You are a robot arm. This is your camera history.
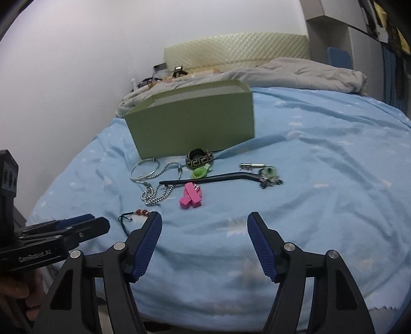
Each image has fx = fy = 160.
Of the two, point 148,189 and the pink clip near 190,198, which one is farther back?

Point 148,189, by depth.

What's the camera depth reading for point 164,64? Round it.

Somewhere near 167 cm.

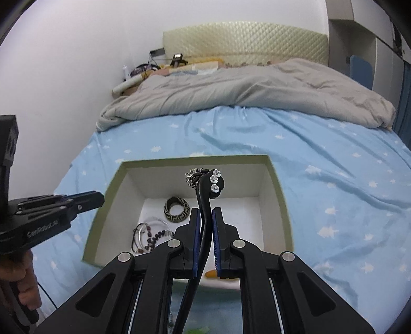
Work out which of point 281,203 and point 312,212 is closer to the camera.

That would be point 281,203.

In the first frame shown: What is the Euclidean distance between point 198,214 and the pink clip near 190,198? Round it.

Best guess: 2 cm.

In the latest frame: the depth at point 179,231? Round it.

Approximately 9 cm.

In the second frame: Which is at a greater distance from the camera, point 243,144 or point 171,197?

Point 243,144 is farther.

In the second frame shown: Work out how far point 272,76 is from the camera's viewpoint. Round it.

Roughly 59 cm from the viewpoint.

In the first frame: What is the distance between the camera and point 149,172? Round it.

The camera is 29 cm from point 149,172.

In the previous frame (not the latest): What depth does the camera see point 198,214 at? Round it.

Looks like 18 cm.

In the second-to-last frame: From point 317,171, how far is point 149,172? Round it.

Approximately 29 cm.

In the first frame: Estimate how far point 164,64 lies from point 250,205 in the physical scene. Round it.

My estimate is 208 cm.

